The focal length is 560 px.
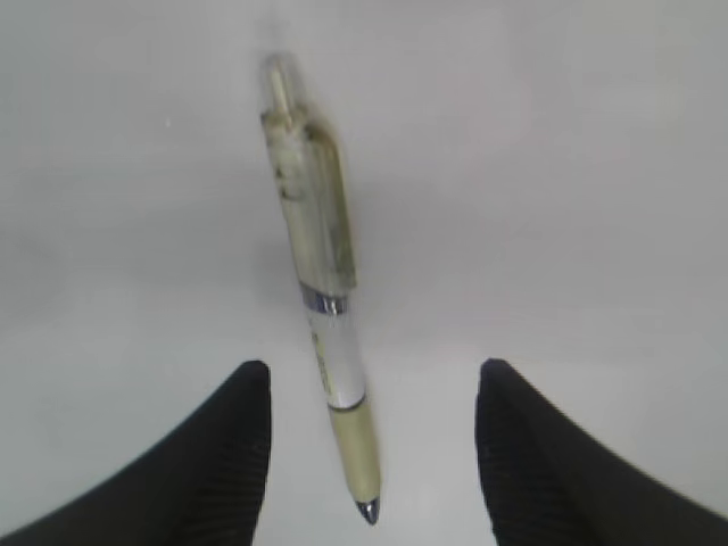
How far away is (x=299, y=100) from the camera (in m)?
0.13

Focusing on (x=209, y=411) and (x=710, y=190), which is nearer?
(x=209, y=411)

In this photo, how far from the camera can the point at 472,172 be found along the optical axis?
134mm

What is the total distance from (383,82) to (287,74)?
0.071 feet

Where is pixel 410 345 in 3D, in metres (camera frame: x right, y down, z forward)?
(0.013, 0.026, 0.160)

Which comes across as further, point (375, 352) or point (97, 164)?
point (375, 352)

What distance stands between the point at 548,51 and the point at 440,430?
11.3 cm

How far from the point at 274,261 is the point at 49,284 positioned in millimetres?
63

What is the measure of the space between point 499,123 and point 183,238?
3.31 inches

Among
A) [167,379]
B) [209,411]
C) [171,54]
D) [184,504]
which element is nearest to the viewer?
[184,504]

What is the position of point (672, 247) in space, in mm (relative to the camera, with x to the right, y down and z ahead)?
(78, -2, 142)

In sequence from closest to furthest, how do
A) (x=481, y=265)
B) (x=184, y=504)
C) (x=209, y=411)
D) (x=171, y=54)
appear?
(x=184, y=504), (x=209, y=411), (x=171, y=54), (x=481, y=265)

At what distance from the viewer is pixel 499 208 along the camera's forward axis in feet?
0.46

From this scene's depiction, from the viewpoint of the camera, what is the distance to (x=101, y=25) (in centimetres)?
12.2

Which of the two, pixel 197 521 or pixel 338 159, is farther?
pixel 338 159

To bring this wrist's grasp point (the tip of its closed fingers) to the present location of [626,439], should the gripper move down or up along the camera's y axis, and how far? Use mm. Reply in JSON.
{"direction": "down", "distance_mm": 25}

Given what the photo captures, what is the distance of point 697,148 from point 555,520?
0.10 metres

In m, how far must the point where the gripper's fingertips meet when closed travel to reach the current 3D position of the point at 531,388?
0.03

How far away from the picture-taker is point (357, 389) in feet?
0.53

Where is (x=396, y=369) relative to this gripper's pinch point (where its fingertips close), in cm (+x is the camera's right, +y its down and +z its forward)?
(0.7, 0.2, 4.4)

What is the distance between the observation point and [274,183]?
0.14 metres

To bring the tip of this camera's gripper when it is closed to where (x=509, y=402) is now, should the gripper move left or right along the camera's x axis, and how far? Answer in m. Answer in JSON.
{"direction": "right", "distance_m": 0.023}

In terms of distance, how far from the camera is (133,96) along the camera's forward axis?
0.13 m

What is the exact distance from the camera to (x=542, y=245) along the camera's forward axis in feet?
0.47

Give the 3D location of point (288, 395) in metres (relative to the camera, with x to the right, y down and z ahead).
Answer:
(-0.023, 0.043, 0.170)

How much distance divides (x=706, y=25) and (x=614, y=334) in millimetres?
80

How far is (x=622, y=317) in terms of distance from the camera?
0.502ft
